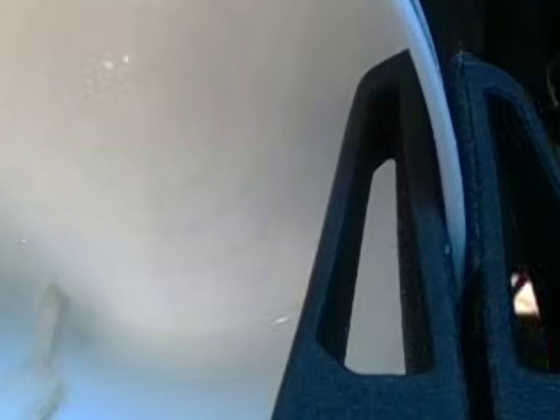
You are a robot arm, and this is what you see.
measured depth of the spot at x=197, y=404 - 168 millimetres.
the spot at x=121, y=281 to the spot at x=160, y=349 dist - 14 millimetres.
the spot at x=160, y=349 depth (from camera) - 174 millimetres.
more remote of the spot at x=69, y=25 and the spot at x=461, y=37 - The spot at x=461, y=37.
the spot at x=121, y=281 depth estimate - 175 millimetres.
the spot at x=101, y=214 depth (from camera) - 172 millimetres.
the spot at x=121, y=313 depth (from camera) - 176 millimetres.
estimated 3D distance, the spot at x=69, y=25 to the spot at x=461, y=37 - 108 millimetres.
